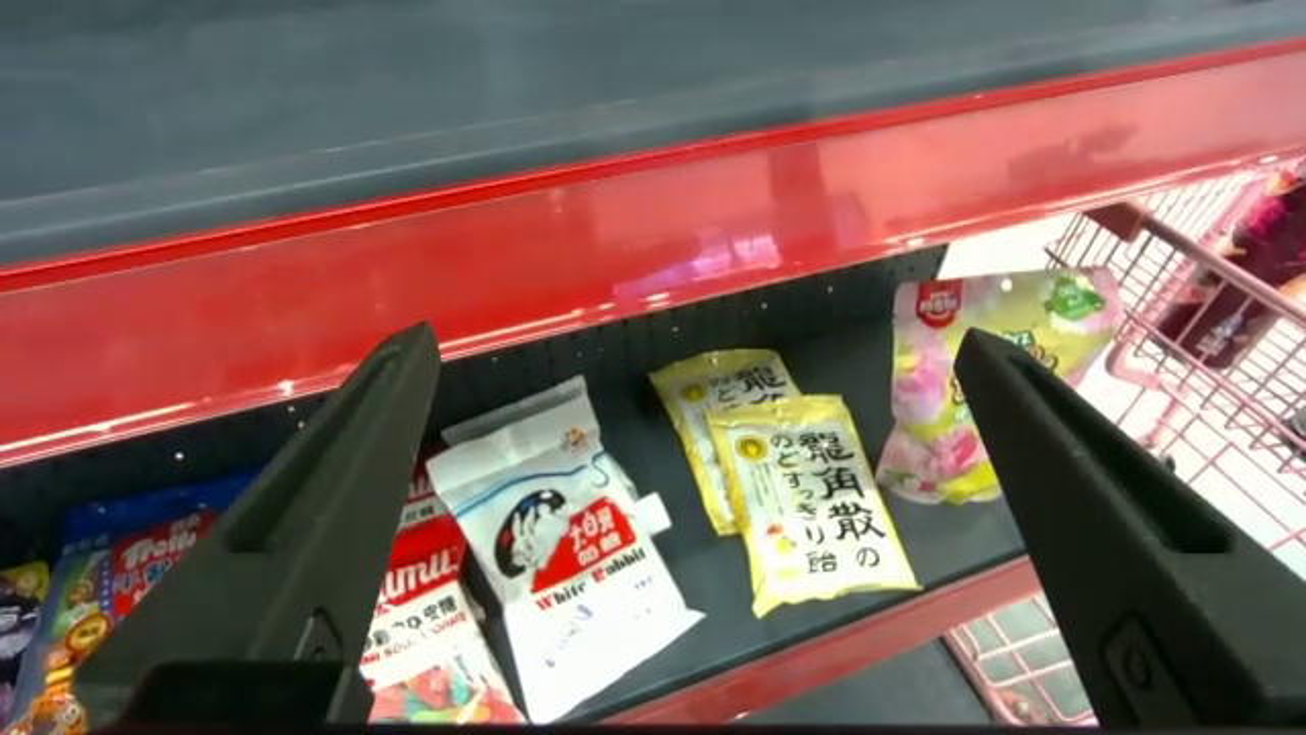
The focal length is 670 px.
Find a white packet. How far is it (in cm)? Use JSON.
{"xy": [537, 499], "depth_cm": 52.0}
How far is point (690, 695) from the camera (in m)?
0.478
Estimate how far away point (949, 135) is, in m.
0.180
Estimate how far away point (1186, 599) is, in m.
0.073
